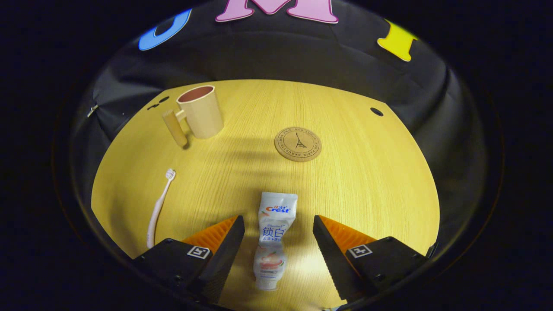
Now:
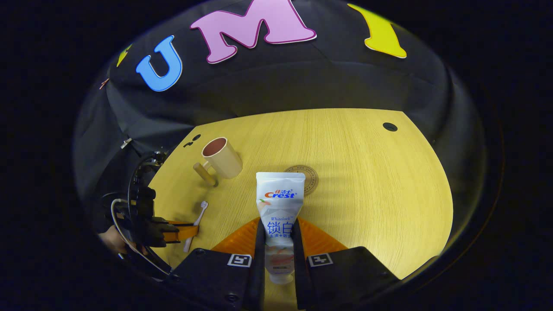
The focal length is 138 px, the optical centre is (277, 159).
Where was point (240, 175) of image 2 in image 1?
[220, 134]
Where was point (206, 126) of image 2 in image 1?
[177, 89]
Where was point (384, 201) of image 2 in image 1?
[386, 173]
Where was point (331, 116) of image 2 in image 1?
[321, 92]
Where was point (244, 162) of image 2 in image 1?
[226, 120]
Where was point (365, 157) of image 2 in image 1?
[361, 131]
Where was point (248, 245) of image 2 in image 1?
on the gripper
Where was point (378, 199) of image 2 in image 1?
[381, 171]
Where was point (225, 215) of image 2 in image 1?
[201, 189]
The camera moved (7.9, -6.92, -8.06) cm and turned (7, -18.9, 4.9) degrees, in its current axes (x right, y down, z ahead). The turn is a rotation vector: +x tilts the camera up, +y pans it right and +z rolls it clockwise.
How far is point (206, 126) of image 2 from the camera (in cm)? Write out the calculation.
In image 1: (177, 89)
Lens distortion: too large to triangulate
Depth ≈ 72.3 cm
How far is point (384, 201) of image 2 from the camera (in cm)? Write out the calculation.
In image 1: (386, 173)
Lens distortion: too large to triangulate
Depth ≈ 22.3 cm
